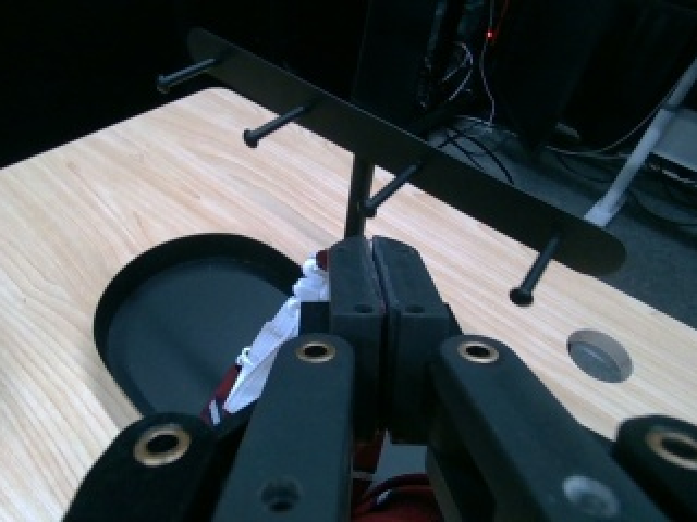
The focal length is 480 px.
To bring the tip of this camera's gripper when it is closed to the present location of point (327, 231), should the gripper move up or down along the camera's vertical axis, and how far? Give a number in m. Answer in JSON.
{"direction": "up", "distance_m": 0.035}

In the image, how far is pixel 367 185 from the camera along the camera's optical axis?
256mm

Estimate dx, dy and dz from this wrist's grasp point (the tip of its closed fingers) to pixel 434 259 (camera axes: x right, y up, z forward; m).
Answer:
(0.074, 0.007, 0.327)

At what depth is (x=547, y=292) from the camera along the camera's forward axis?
1.393 ft

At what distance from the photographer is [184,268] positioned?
0.397m

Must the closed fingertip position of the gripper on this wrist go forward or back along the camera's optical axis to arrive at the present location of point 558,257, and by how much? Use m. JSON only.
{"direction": "forward", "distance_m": 0.087}

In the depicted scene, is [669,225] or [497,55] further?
[497,55]

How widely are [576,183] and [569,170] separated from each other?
83 mm

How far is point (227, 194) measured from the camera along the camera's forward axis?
1.569 feet

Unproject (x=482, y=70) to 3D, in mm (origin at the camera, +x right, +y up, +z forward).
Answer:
(512, 731, 1828)

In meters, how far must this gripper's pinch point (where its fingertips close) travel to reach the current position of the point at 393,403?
0.035

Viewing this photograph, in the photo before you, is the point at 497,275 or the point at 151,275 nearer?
the point at 151,275

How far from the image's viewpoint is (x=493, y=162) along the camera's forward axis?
5.840 feet

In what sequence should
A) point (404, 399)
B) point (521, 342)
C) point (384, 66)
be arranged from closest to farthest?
1. point (404, 399)
2. point (521, 342)
3. point (384, 66)

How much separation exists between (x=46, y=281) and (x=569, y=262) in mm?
383

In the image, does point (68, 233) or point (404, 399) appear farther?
point (68, 233)

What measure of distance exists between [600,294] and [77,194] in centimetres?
50.2

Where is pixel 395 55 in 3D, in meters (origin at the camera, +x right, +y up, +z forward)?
(0.143, 0.632, 1.455)

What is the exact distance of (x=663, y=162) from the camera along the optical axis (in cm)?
183.0

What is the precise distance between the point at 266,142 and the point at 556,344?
0.374 metres

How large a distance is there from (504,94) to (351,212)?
1.728m

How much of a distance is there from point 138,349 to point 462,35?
179.9 cm

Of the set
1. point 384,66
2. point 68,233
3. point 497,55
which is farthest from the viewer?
point 497,55

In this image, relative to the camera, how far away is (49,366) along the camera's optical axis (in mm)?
324

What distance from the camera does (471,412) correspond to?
6.2cm

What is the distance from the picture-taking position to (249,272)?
401 millimetres

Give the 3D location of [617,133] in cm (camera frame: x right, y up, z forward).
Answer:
(99.2, 47.1, 177.7)
